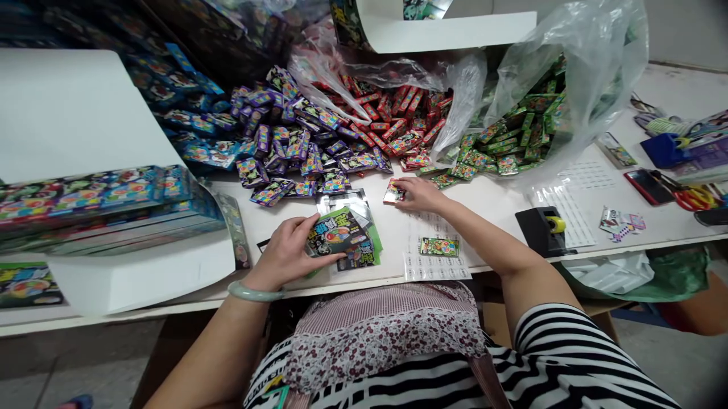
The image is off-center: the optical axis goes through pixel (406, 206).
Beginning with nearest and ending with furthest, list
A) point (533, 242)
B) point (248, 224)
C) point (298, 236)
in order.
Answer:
point (298, 236)
point (248, 224)
point (533, 242)

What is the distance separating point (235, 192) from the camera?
1.304 ft

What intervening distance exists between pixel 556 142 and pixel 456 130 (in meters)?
0.274

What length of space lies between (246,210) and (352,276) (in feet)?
0.950

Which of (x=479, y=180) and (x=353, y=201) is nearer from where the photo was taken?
(x=353, y=201)

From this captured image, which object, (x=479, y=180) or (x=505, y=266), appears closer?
(x=505, y=266)

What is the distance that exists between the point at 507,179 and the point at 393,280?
17.56 inches

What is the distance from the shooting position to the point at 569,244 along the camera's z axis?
1.506ft

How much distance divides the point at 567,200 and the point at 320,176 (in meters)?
0.659

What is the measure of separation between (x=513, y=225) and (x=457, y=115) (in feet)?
1.205

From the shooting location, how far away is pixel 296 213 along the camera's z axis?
397 mm

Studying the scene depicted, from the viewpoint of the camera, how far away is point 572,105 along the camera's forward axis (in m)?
0.376

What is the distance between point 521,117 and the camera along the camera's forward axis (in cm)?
45.1

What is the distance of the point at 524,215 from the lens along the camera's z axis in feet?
1.488

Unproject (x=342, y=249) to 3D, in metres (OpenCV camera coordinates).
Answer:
(-0.106, 0.094, 0.303)

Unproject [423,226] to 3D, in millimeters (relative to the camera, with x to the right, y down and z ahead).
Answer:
(40, 63, 420)

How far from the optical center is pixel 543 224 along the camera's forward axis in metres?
0.414

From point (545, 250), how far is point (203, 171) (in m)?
0.789

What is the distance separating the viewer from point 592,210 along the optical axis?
0.536 m

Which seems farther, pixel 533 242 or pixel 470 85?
pixel 533 242

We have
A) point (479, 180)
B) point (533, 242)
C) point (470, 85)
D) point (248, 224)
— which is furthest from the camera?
point (479, 180)

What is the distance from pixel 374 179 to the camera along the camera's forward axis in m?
0.456

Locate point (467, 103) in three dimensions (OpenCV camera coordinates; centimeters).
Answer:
(11.2, -24.9, 33.6)
